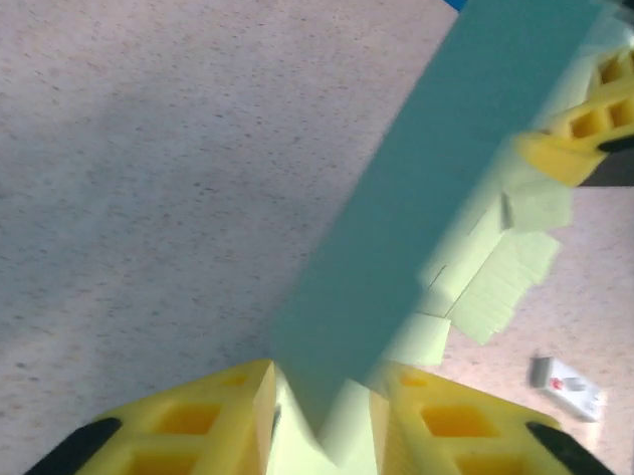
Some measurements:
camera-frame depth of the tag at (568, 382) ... 13.4 inches
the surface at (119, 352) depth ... 10.0 inches
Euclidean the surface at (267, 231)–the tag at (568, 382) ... 11.5 inches
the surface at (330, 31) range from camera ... 18.3 inches
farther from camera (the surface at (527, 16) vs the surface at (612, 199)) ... the surface at (612, 199)
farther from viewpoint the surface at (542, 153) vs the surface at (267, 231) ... the surface at (267, 231)
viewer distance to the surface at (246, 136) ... 14.2 inches
